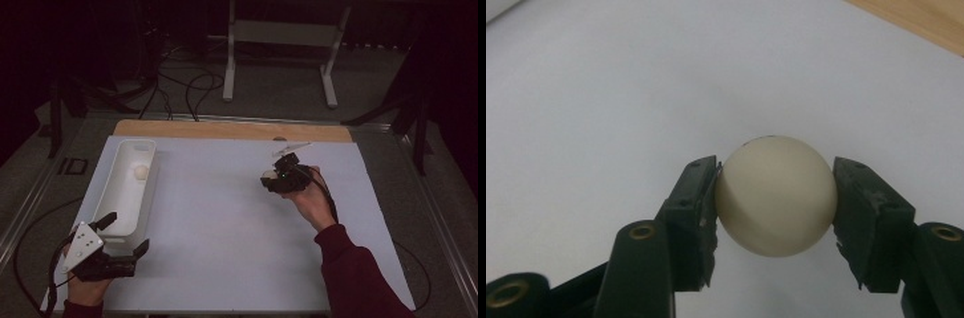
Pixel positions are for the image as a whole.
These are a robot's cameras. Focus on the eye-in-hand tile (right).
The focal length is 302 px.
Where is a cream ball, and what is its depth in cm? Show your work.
Position in the image: (775, 195)
Endpoints: (716, 195), (836, 195)
Size in the image = 836 - 716 = 120 px
Real size ≈ 3.7 cm
Distance from the camera = focal length · real size / size in the image = 302 · 3.7 / 120 = 9.3 cm
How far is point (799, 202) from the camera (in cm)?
8.8
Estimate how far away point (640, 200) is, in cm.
20.1
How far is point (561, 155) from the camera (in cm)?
21.6
